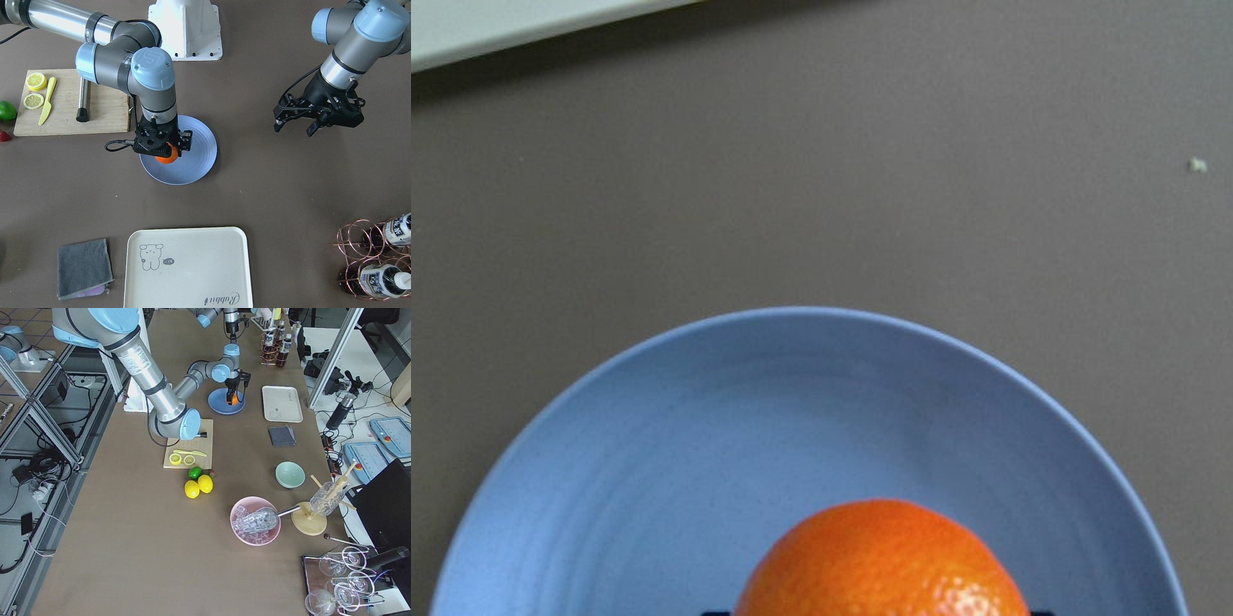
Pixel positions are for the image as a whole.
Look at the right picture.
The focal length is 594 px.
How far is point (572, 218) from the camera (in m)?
0.216
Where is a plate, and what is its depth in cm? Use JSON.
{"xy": [669, 488], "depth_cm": 19.9}
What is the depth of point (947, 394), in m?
0.190
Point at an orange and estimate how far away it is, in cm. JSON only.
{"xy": [882, 565], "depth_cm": 12.1}
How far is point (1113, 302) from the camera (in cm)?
20.8
